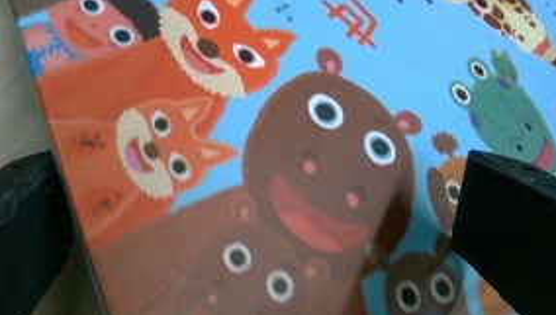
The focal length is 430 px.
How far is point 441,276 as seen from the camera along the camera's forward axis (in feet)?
0.321

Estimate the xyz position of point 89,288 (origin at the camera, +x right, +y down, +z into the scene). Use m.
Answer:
(-0.040, 0.028, 0.088)

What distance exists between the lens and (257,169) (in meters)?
0.086

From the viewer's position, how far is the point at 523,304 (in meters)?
0.083

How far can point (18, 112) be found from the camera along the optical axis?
0.104 m

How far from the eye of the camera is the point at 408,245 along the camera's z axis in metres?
0.096

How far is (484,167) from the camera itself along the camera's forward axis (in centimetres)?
8.9

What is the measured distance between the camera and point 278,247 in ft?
0.271

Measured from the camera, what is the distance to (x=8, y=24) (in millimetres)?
110

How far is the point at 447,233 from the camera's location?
10.2cm
